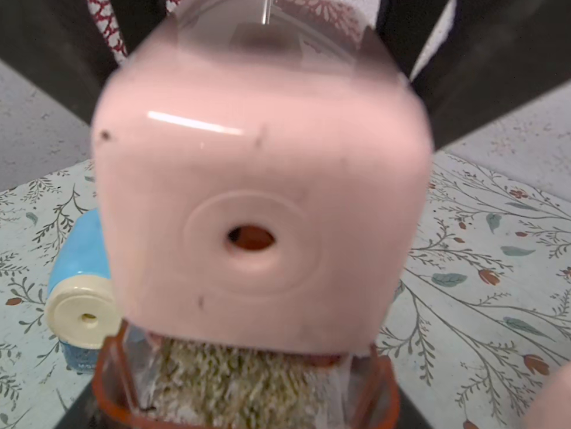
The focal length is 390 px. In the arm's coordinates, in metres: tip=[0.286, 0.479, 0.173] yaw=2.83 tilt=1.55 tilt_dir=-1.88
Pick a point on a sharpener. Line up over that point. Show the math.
Sharpener: pixel (263, 195)
Going straight down, the gripper lands at: (244, 388)
Gap right in the image ≈ 0.004 m
Gap up in the image ≈ -0.013 m (as if seen from straight overhead; perspective puts the point's pixel above the landing spot)
Image right, in the arm's axes = (cos(yaw), sin(yaw)) = (cos(2.83), sin(2.83)) = (-0.952, 0.307)
Image up, in the arm's axes = (-sin(yaw), cos(yaw)) = (-0.307, -0.952)
Move = gap right · image right + gap up · image up = 0.004 · (-0.952, 0.307) + (-0.013) · (-0.307, -0.952) = (0.000, 0.014) m
Goal = tip + move = (0.286, 0.479) + (0.000, 0.014) = (0.286, 0.493) m
Distance to move = √(0.000² + 0.014²) = 0.014 m
Lined up already (within 0.02 m)? 0.014 < 0.02, so yes
